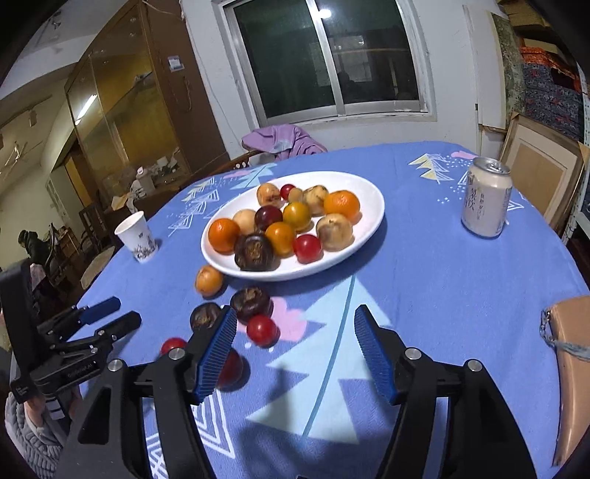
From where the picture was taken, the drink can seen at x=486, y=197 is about 0.188 m away.
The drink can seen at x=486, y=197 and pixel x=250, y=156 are 1.177 m apart.
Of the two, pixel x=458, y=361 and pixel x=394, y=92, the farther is pixel x=394, y=92.
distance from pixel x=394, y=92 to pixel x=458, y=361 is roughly 1.483 m
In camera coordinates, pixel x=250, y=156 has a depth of 1.160 m.
